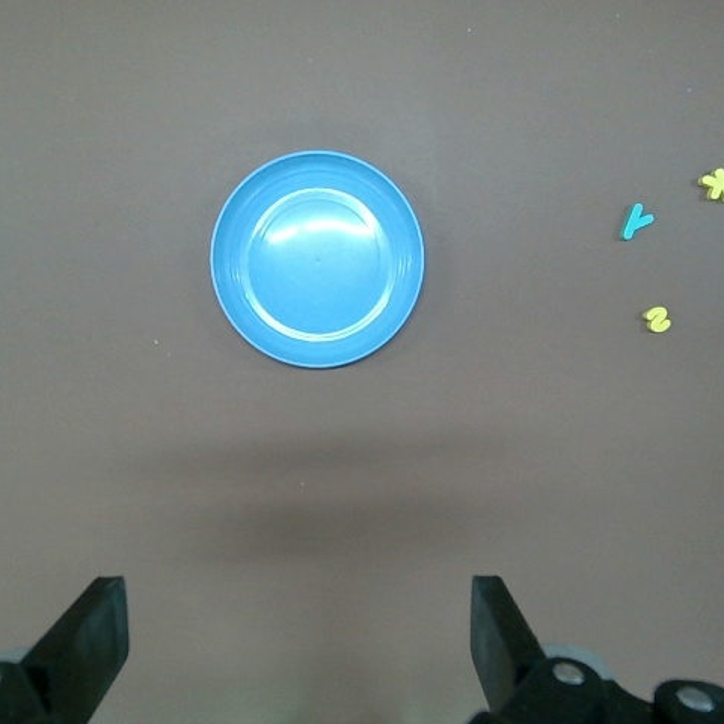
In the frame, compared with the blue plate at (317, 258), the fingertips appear lower.
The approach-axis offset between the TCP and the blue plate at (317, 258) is 0.40 metres.
